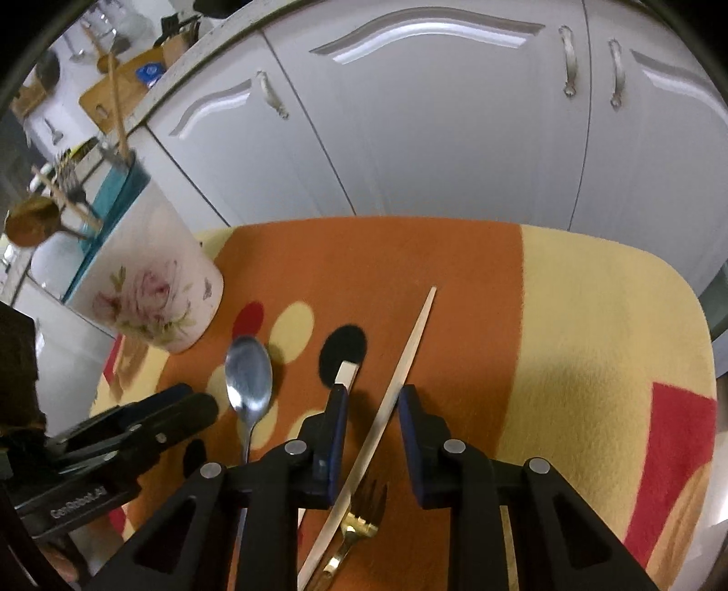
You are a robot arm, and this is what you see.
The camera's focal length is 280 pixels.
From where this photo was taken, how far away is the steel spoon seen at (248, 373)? 146 millimetres
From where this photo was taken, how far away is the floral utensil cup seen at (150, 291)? 145 millimetres
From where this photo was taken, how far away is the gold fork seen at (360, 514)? 105 millimetres
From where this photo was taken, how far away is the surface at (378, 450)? 120 millimetres
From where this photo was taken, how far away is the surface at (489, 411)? 113 millimetres
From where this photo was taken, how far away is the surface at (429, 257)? 163 millimetres
